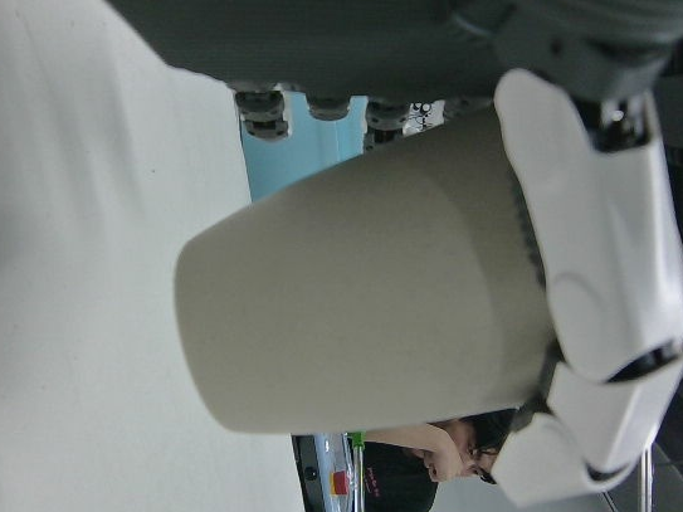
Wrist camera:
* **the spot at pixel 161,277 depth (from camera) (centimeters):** 32
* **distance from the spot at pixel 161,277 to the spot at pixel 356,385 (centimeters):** 23
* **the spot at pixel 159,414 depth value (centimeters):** 30
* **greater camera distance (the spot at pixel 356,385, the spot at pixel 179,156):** spot at pixel 179,156
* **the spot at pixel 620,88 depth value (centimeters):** 7
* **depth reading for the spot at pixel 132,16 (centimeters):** 8
